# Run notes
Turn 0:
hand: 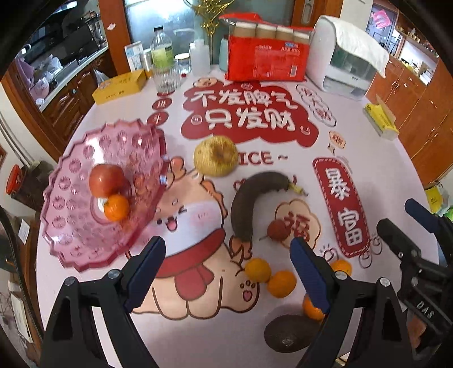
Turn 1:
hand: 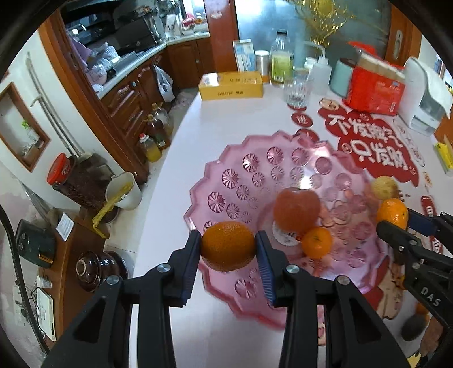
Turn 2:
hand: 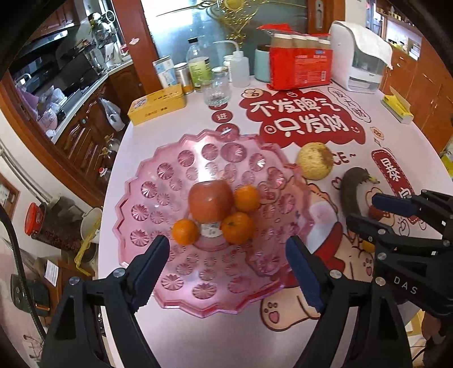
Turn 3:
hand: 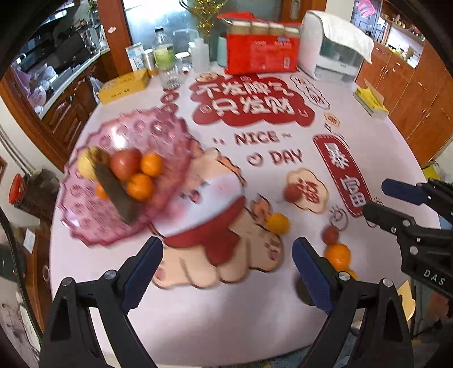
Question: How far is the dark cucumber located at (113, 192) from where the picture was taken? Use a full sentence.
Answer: The dark cucumber located at (113, 192) is at a depth of 234 mm.

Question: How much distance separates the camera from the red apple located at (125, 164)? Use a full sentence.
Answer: By my estimate, the red apple located at (125, 164) is 253 mm from the camera.

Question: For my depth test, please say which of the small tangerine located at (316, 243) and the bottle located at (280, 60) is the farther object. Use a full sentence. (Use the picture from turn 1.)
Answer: Between the small tangerine located at (316, 243) and the bottle located at (280, 60), the object deeper in the scene is the bottle.

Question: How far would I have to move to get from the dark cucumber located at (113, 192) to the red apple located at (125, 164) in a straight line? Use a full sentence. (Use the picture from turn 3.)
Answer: The dark cucumber located at (113, 192) and the red apple located at (125, 164) are 52 mm apart.

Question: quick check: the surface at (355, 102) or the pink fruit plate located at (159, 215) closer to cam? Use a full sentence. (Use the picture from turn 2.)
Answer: In the depth comparison of the surface at (355, 102) and the pink fruit plate located at (159, 215), the closer one is the pink fruit plate located at (159, 215).

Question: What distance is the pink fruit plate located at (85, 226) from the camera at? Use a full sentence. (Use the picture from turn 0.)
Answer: The pink fruit plate located at (85, 226) lies at roughly 232 mm from the camera.

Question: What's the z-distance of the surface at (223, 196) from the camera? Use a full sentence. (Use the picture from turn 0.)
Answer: In camera coordinates, the surface at (223, 196) has a depth of 281 mm.

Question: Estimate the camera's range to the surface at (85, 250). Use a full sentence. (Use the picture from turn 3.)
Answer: From the lens, the surface at (85, 250) is about 236 mm away.

